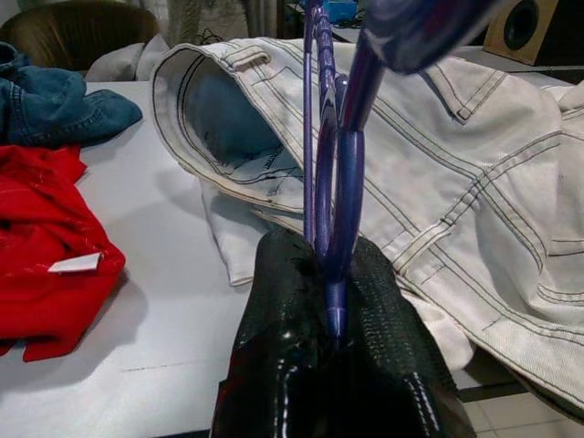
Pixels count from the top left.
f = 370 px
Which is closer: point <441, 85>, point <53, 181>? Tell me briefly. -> Point <441, 85>, it seems.
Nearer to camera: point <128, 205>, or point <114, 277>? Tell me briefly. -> Closer: point <114, 277>
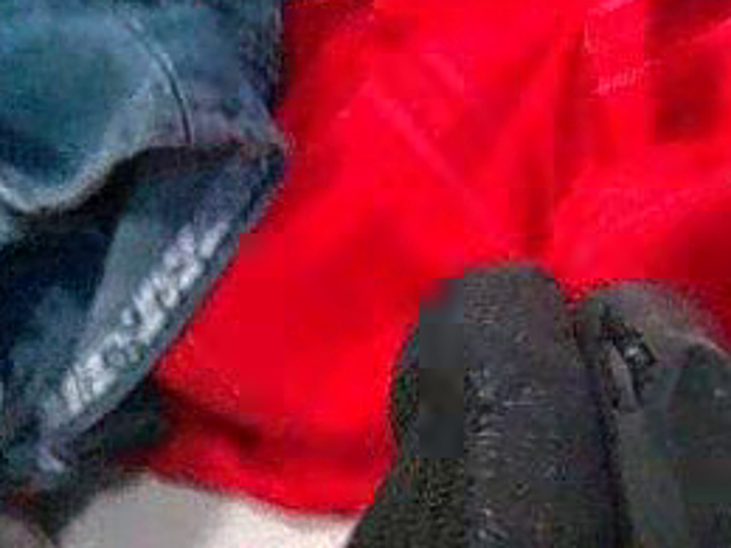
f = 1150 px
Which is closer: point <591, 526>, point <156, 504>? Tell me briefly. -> Point <591, 526>, it seems.
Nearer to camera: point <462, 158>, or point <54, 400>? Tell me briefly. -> Closer: point <462, 158>
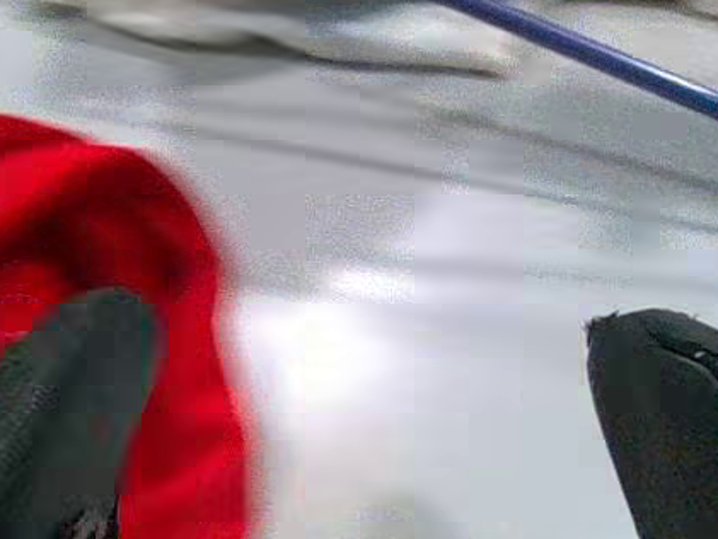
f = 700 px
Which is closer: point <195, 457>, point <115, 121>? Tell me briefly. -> Point <195, 457>, it seems.
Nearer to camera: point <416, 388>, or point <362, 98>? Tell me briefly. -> Closer: point <416, 388>
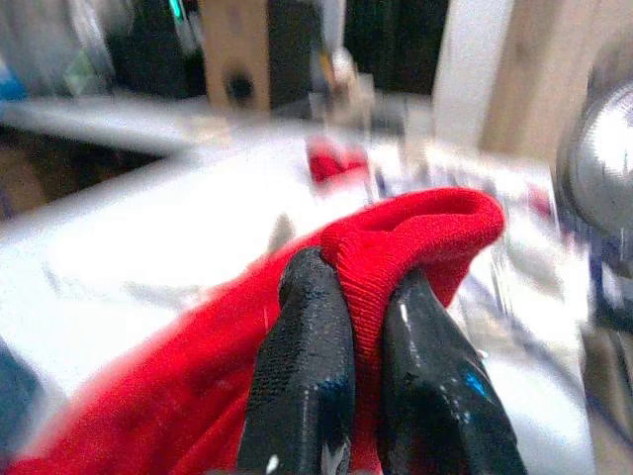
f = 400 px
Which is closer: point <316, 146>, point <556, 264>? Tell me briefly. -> Point <556, 264>, it seems.
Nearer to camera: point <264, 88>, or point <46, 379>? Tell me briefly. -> Closer: point <46, 379>
